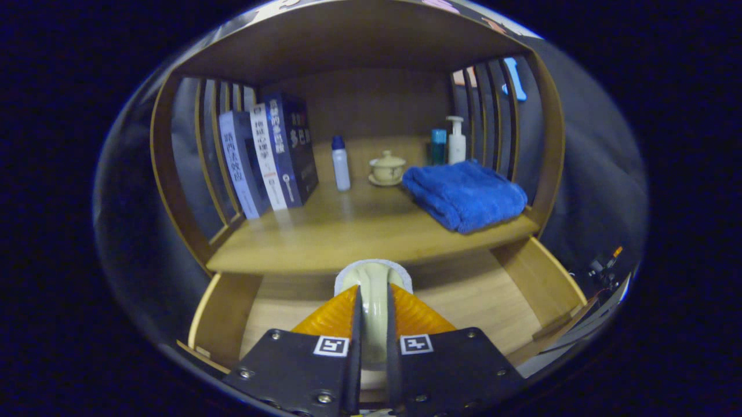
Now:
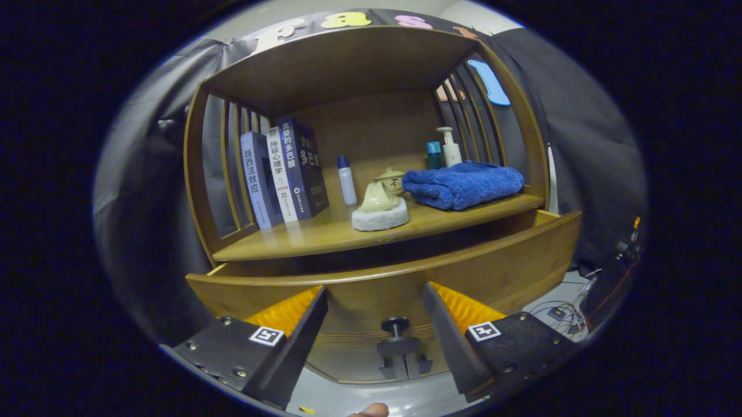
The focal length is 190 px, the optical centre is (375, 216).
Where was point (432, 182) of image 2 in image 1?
[440, 196]
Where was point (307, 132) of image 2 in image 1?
[298, 106]
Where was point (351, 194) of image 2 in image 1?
[344, 180]
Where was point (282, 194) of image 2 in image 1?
[269, 180]
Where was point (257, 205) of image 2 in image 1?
[242, 194]
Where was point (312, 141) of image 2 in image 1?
[304, 114]
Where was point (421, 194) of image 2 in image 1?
[424, 201]
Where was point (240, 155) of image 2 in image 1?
[219, 137]
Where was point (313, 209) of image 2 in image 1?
[304, 195]
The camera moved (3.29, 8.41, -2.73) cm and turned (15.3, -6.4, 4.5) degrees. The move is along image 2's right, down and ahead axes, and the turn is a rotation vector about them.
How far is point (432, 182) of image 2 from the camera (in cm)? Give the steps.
Match in image 1: (440, 196)
Lens distortion: small
Corrected for the turn = (440, 196) rotated by (-15.3, 6.4, -4.5) degrees = (465, 241)
Shift in y = 241 - 182 = 59 px
Pixels from centre = 241 - 216 = 25 px
Depth = (focal length * move down - pixels from centre * move ahead) / shift = (190 * 8.41 - 25 * (-2.73)) / 59 = (1597.9 - (-68.25)) / 59 = 1666.15 / 59 = 28.2 cm
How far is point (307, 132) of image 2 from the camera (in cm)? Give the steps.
Match in image 1: (298, 106)
Lens distortion: too large to triangulate
Depth ≈ 43.3 cm
